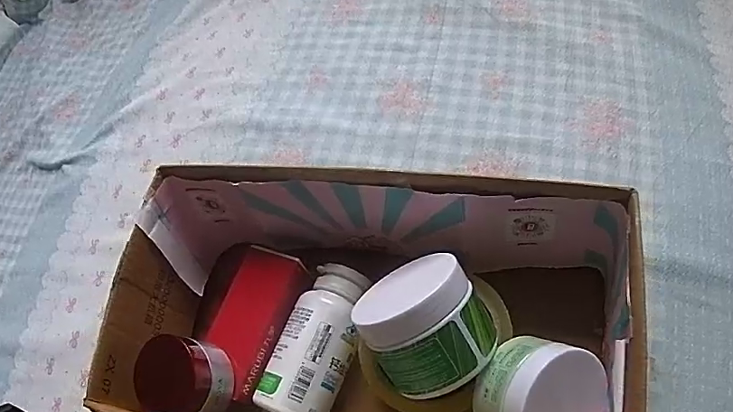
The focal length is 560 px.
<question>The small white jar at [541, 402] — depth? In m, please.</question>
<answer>0.275 m</answer>
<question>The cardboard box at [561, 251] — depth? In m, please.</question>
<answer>0.351 m</answer>
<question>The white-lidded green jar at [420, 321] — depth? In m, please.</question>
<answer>0.282 m</answer>
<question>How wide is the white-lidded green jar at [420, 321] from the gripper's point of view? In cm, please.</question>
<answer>6.5 cm</answer>
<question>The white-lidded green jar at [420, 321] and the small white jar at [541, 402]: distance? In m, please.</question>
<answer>0.075 m</answer>
